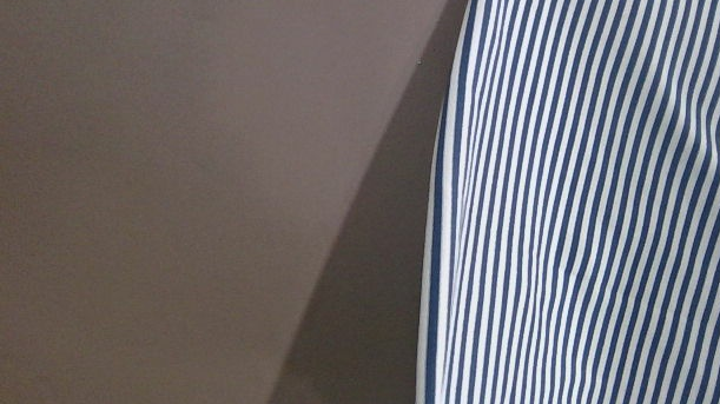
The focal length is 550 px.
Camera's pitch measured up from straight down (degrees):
9
